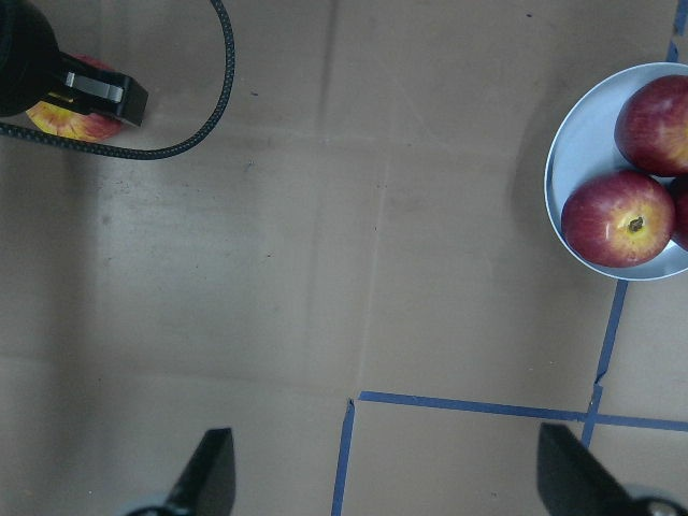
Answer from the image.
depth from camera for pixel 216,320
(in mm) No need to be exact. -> 466 millimetres
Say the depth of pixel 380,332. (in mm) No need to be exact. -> 469 millimetres
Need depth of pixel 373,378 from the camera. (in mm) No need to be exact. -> 478 millimetres
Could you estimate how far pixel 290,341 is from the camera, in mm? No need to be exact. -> 470 millimetres
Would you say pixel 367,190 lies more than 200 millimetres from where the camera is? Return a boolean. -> True
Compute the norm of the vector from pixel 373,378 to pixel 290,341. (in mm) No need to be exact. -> 88 millimetres
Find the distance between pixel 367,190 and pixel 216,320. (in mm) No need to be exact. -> 185 millimetres
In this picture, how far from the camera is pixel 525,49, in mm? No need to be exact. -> 418 millimetres
